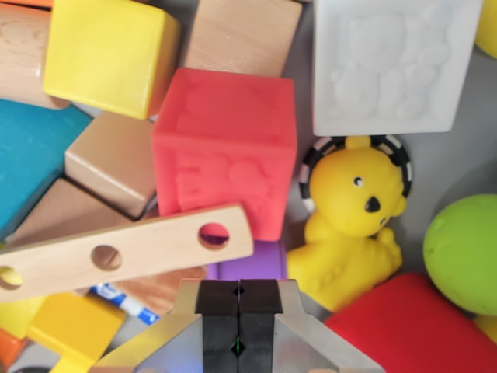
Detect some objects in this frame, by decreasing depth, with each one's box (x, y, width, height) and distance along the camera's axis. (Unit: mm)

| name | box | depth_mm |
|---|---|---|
| red rubber block | [0, 329, 27, 39] | 232 |
| yellow wooden block | [0, 296, 46, 43] | 223 |
| natural wood block | [113, 267, 94, 49] | 212 |
| yellow wooden block | [27, 293, 98, 80] | 211 |
| black and white ring | [299, 135, 113, 77] | 208 |
| natural wood block | [5, 179, 125, 71] | 200 |
| natural wood block | [65, 112, 90, 106] | 193 |
| blue block | [0, 100, 92, 139] | 190 |
| purple block | [207, 241, 80, 40] | 188 |
| red rubber block | [325, 274, 172, 99] | 187 |
| green ball | [423, 194, 74, 122] | 186 |
| yellow bear toy | [287, 137, 119, 175] | 184 |
| natural wood block | [186, 0, 116, 77] | 169 |
| wooden strip with holes | [0, 204, 253, 98] | 168 |
| natural wood block | [0, 4, 69, 104] | 161 |
| yellow wooden block | [44, 0, 136, 119] | 158 |
| white rubber block | [314, 0, 168, 136] | 151 |
| red rubber block | [152, 68, 145, 173] | 144 |

